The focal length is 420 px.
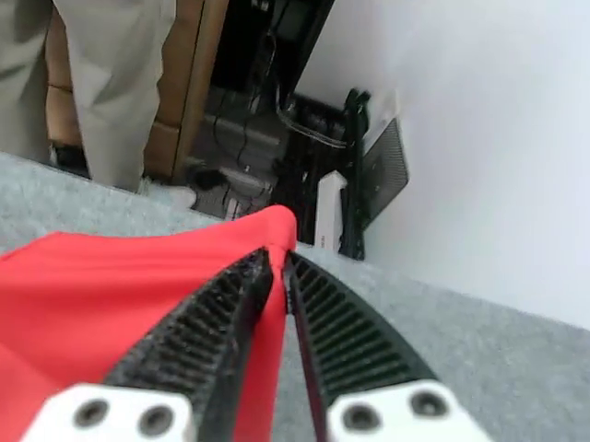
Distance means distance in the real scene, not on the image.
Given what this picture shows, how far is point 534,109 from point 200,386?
699mm

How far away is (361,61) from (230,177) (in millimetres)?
490

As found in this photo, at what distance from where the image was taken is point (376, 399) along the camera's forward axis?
0.076m

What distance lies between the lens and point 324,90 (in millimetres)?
1240

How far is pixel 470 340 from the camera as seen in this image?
0.416 metres

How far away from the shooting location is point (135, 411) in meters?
0.073

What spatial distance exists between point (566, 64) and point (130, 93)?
67.6cm

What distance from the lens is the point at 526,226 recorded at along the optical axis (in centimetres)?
61.0

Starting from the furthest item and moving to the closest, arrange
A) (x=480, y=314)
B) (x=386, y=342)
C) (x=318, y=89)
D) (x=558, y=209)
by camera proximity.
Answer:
1. (x=318, y=89)
2. (x=558, y=209)
3. (x=480, y=314)
4. (x=386, y=342)

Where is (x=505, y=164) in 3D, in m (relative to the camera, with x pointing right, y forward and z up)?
(0.344, 0.672, 0.081)

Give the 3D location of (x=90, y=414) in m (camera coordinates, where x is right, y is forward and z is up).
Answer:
(-0.036, 0.076, -0.037)

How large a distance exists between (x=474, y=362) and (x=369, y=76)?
0.952 meters

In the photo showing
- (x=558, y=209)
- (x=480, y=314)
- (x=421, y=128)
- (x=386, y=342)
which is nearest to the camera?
(x=386, y=342)

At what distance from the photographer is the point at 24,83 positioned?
75.2 centimetres

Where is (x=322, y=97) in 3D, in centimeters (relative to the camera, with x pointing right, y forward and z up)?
(9.6, 125.8, 35.4)

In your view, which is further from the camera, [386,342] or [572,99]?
[572,99]

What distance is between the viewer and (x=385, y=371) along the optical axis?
86 millimetres

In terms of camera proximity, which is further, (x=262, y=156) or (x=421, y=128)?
(x=262, y=156)

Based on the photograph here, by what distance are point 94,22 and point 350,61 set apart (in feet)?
2.401

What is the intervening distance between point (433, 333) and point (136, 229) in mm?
294

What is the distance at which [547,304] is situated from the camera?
553 millimetres

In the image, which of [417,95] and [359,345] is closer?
[359,345]

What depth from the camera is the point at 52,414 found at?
7.3 cm
